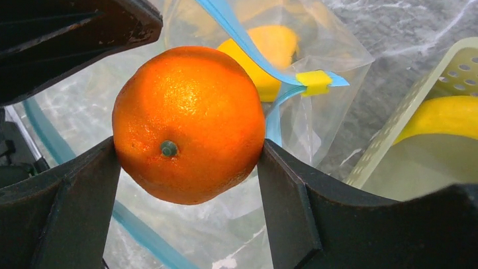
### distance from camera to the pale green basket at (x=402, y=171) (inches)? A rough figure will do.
11 inches from the camera.

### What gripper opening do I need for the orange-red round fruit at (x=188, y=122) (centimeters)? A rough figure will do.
Around 7 centimeters, I'd say.

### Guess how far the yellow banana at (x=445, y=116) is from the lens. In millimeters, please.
235 millimeters, roughly.

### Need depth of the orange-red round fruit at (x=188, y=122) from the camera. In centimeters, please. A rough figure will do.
11 centimeters.

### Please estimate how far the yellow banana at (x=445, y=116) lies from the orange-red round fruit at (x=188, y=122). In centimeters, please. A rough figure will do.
The distance is about 24 centimeters.

